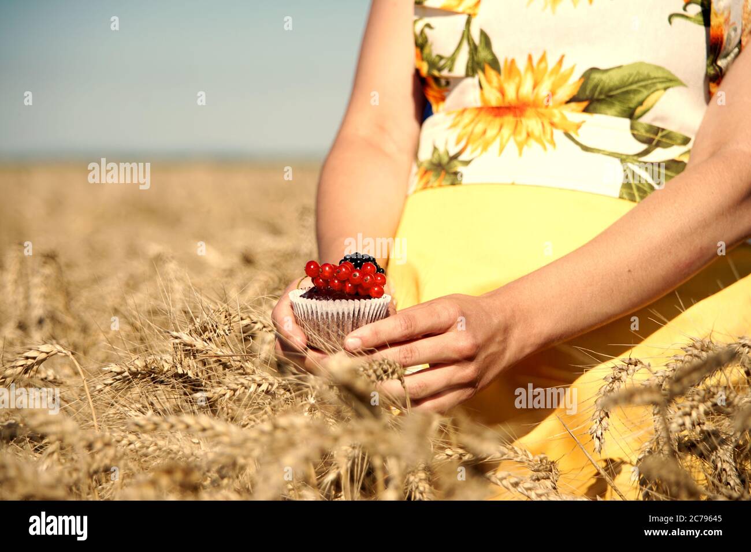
Quick one: depth of the cupcake paper liner? Reply in plain English.
Looking through the camera, the cupcake paper liner is about 681 millimeters away.
What's the length of the vector from the cupcake paper liner @ 335,317 to the point at 675,205? Reply in plain English.
The cupcake paper liner @ 335,317 and the point at 675,205 sit about 268 millimeters from each other.
which of the point at 675,205 and the point at 498,7 does the camera see from farther away
Reply in plain English.
From the camera's viewpoint, the farther of the point at 675,205 and the point at 498,7 is the point at 498,7.
Camera-to-point at 480,228 range? Reply in plain English.
Relative to the camera, the point at 480,228 sits at a depth of 772 millimeters.
From where this photo was taken, how far away is the point at 564,49? Reply in plain English.
Seen from the camera, the point at 564,49 lies at a depth of 792 millimeters.
